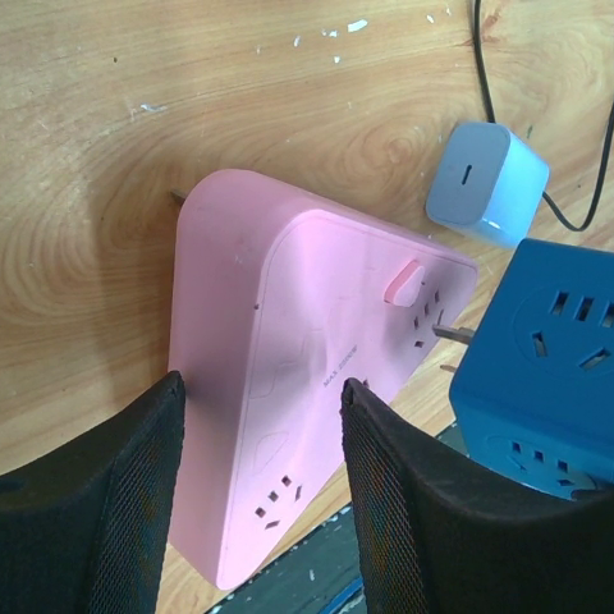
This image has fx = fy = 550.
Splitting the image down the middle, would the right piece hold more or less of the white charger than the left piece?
more
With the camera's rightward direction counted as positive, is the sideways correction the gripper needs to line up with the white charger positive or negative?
positive
